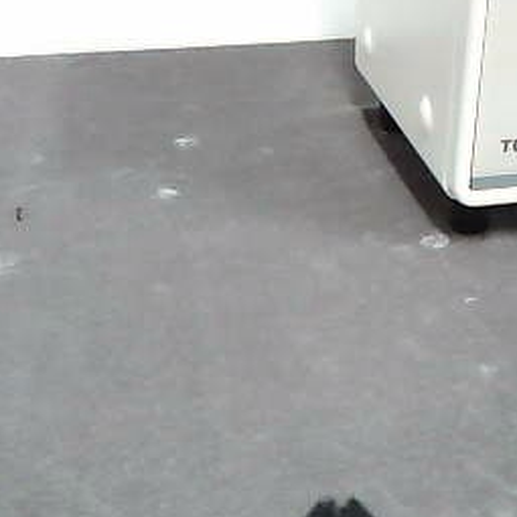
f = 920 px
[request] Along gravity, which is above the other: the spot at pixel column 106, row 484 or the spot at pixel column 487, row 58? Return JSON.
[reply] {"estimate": "spot at pixel column 487, row 58"}
